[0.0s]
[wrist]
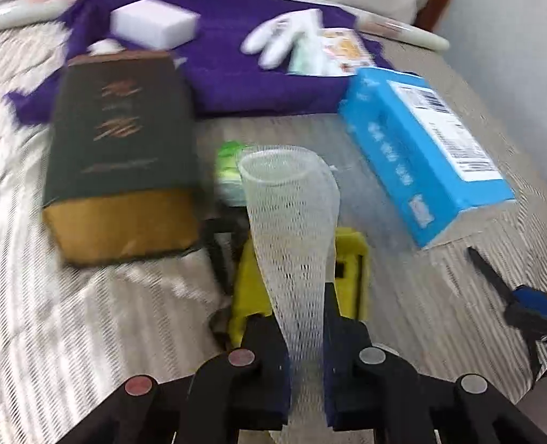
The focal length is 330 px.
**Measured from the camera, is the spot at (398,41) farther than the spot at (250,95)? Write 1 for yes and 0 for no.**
1

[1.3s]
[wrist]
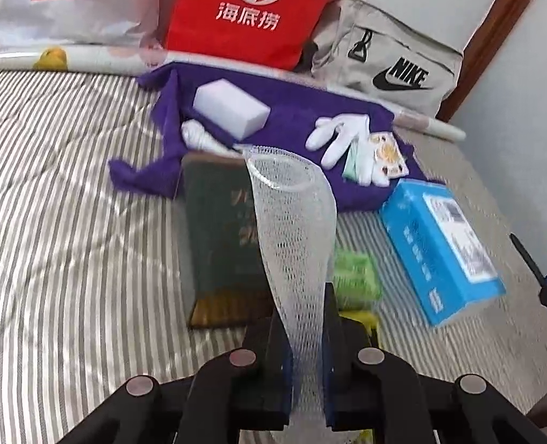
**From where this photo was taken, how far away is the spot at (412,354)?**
27 cm

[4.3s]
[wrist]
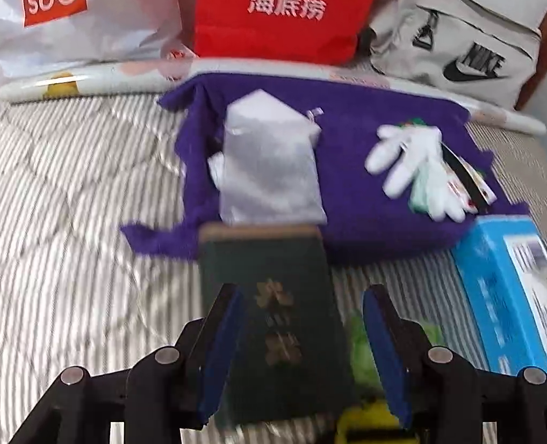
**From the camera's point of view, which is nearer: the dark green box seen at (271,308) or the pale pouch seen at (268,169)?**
the dark green box

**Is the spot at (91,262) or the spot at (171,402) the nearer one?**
the spot at (171,402)

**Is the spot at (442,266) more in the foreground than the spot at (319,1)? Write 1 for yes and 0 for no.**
1

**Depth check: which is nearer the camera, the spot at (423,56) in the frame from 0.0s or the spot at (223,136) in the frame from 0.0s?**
the spot at (223,136) in the frame from 0.0s

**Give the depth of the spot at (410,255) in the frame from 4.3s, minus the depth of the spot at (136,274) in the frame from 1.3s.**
4 cm

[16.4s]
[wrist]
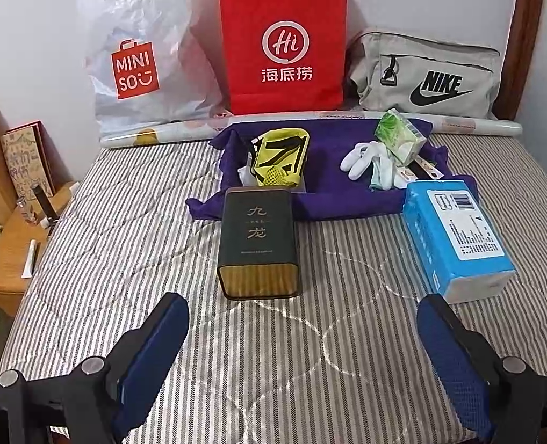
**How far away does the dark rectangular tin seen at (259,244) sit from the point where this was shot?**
33 cm

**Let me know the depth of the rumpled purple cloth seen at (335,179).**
49 cm

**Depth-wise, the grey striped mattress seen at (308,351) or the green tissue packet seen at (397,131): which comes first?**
the grey striped mattress

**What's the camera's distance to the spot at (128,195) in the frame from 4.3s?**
28 cm

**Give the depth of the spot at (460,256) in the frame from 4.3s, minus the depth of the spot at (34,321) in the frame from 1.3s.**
10 cm

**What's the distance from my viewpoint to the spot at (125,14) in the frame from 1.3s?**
34 cm

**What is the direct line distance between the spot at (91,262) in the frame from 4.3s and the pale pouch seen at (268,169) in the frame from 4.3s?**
17 cm

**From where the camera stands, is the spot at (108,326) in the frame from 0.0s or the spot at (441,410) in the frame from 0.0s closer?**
the spot at (441,410) in the frame from 0.0s

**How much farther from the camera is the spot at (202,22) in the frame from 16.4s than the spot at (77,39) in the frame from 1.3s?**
22 cm

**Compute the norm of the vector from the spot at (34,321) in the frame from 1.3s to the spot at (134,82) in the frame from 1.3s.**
32 cm

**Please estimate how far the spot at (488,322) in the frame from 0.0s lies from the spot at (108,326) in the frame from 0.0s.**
27 cm

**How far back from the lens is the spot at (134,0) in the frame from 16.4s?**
44 cm

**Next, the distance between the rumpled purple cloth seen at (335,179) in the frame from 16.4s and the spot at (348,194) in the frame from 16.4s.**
8 cm

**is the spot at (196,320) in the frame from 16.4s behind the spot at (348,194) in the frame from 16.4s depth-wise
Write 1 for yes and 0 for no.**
0

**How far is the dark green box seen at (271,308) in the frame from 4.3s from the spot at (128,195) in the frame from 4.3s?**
18 cm

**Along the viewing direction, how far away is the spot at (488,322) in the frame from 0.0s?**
22 cm

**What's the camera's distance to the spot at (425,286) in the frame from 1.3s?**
31 cm

